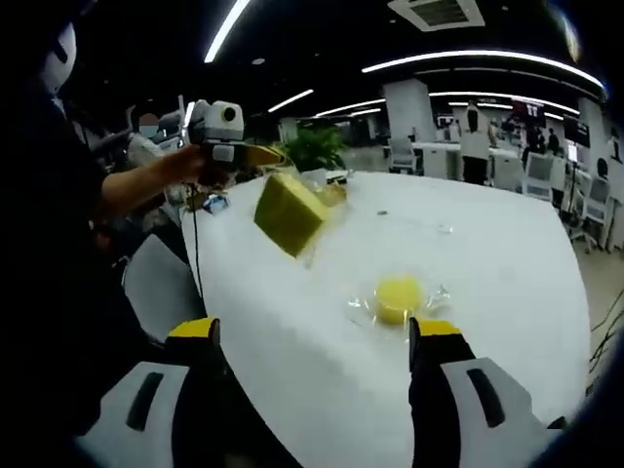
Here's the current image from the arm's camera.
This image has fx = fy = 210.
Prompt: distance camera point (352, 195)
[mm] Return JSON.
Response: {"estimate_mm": 915}

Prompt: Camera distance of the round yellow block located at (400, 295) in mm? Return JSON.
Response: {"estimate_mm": 283}

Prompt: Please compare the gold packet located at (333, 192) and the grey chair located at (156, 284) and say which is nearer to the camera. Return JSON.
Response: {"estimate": "grey chair"}

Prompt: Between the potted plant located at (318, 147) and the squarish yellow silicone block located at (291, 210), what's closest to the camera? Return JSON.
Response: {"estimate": "squarish yellow silicone block"}

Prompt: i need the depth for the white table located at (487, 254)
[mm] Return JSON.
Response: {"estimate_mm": 347}

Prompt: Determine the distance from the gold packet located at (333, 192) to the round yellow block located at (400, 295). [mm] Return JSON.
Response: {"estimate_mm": 596}

